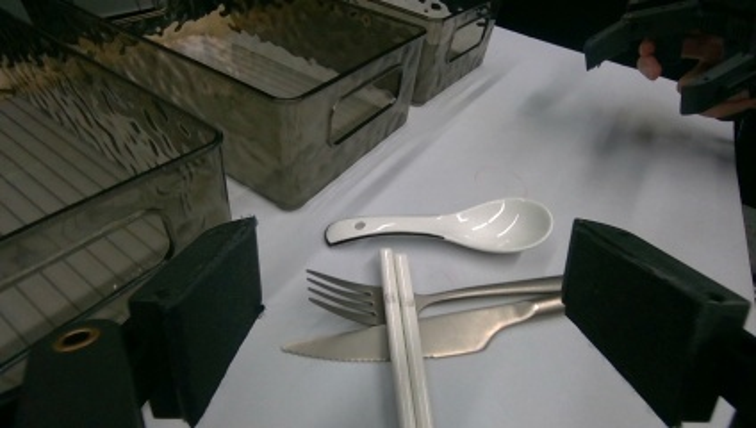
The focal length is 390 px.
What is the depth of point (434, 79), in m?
0.349
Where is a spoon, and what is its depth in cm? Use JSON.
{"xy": [464, 222], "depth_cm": 23.9}
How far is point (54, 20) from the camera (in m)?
0.265
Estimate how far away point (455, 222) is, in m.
0.237
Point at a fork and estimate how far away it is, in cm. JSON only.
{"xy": [357, 298], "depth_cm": 19.8}
